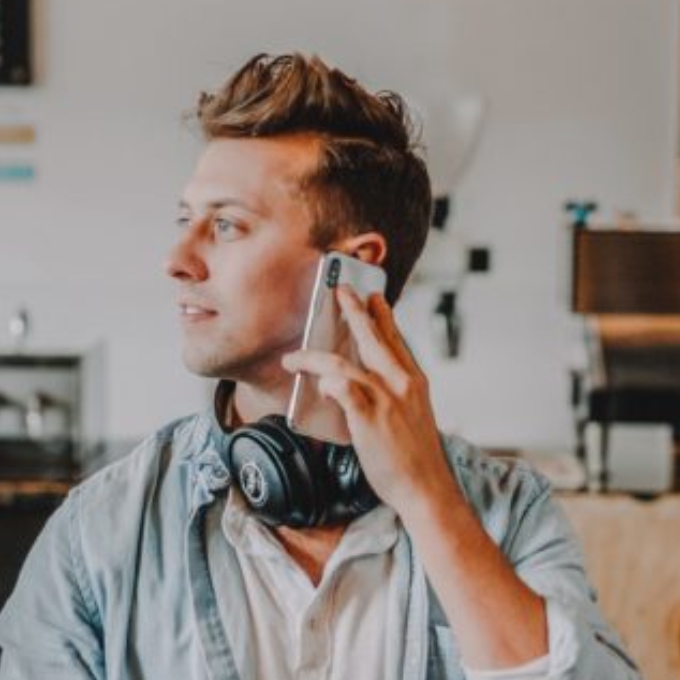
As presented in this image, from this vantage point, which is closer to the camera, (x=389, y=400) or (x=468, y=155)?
(x=389, y=400)

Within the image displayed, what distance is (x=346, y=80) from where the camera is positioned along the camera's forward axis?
162 cm

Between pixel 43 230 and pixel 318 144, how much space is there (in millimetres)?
2866

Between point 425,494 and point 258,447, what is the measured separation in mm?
212

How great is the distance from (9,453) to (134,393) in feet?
4.12

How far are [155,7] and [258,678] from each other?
3110mm

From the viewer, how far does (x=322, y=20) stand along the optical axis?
14.1 ft

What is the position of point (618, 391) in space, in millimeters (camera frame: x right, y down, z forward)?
(544, 102, 3114)

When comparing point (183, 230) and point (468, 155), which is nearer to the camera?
point (183, 230)

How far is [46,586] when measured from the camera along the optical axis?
5.04 ft

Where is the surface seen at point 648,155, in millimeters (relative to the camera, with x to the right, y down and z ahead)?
(828, -496, 4303)

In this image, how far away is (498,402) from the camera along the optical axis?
4342 mm

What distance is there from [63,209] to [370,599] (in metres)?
3.01

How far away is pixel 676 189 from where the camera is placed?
170 inches

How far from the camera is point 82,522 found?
1553 mm

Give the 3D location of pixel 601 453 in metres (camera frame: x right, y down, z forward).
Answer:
(0.51, 0.23, 3.13)

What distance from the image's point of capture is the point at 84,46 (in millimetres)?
4303

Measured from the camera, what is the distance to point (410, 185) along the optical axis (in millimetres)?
1667

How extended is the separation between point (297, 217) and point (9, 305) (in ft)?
9.47

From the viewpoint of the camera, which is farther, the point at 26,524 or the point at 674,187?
the point at 674,187

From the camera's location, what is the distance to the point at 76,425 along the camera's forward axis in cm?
315

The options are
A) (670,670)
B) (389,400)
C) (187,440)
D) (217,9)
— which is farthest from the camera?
(217,9)

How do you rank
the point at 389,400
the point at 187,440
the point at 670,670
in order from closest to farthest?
the point at 389,400
the point at 187,440
the point at 670,670
